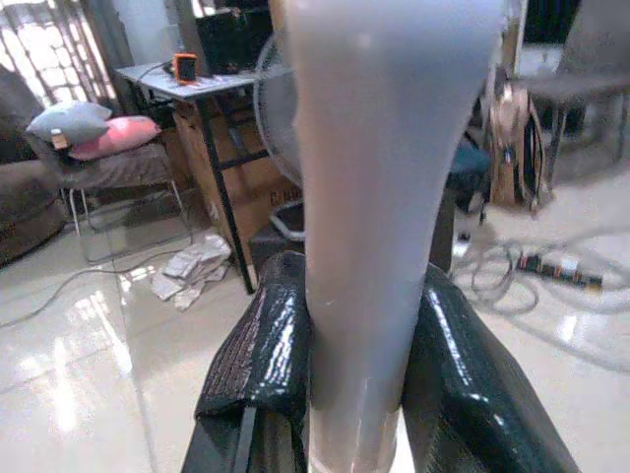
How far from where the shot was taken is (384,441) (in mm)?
90

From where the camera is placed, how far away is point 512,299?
3.676 ft

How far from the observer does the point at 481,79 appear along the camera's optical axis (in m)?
0.058

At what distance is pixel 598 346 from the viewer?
0.963 m

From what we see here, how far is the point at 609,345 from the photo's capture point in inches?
37.86

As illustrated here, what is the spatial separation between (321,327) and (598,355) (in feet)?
3.696

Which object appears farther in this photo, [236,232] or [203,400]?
[236,232]

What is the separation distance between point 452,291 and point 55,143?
5.195 ft

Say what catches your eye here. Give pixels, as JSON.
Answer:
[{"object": "grey broom handle", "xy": [379, 197]}]

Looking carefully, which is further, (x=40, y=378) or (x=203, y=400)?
(x=40, y=378)

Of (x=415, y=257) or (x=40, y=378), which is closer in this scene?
(x=415, y=257)

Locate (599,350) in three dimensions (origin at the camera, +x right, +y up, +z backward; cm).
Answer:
(67.2, -27.1, -95.2)

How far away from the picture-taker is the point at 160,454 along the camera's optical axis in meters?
0.872

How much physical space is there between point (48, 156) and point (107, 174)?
188 millimetres

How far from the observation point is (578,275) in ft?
3.788

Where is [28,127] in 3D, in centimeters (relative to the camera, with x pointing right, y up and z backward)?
(-94.4, 35.4, -130.0)

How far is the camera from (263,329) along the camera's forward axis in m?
0.062
